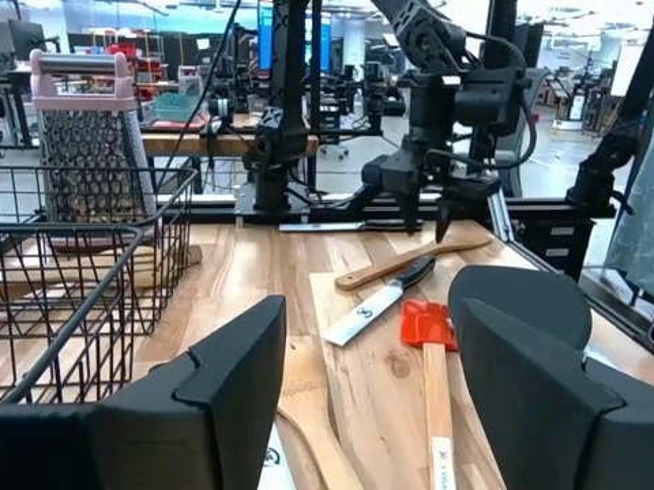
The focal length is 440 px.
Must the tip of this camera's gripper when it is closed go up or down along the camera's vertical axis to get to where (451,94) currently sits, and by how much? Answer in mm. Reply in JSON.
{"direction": "up", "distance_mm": 204}

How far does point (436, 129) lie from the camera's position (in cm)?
54.7

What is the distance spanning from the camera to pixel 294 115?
27.60 inches

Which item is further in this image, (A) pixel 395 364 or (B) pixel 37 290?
(B) pixel 37 290

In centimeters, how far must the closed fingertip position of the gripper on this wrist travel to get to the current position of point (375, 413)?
25.2

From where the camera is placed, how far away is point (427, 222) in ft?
2.683

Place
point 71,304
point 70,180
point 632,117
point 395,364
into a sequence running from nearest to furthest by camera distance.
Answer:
point 395,364 < point 71,304 < point 70,180 < point 632,117

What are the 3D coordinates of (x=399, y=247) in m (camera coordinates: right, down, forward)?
(0.115, 0.003, 0.693)

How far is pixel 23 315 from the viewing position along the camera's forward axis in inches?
18.12

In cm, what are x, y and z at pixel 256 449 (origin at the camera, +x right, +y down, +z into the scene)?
(-1.3, 3.8, 8.1)

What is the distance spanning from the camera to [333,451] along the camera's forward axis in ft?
0.974

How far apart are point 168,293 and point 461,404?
34.6 centimetres

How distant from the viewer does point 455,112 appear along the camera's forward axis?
53.3cm

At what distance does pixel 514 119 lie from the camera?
52.4 centimetres

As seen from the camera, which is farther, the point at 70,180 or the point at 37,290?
the point at 70,180

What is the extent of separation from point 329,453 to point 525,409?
0.249m

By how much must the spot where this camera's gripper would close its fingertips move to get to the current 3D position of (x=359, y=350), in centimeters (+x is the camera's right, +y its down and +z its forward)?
(1.8, 8.0, 30.7)

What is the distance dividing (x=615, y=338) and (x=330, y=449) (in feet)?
1.054

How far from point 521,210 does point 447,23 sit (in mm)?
440

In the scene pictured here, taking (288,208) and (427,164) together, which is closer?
(427,164)

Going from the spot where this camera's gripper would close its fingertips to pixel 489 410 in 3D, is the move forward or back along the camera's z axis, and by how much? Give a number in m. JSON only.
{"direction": "back", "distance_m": 0.021}

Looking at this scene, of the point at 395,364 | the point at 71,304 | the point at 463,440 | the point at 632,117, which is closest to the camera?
the point at 463,440

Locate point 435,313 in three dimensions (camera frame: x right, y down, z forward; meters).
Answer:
(0.114, 0.072, 0.461)

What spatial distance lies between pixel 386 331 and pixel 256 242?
314 mm

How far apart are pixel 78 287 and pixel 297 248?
0.969ft

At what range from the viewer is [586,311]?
40.8cm

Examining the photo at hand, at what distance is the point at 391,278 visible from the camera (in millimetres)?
577
